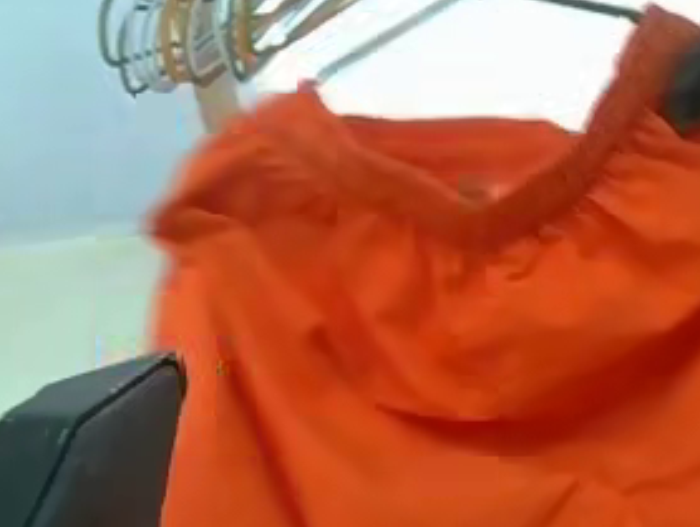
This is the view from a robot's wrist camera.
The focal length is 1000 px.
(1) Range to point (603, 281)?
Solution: Approximately 13.9 inches
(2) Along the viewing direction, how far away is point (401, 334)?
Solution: Approximately 14.3 inches
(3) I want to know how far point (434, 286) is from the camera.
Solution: Approximately 14.4 inches
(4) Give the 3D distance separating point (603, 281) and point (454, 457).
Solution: Approximately 3.3 inches
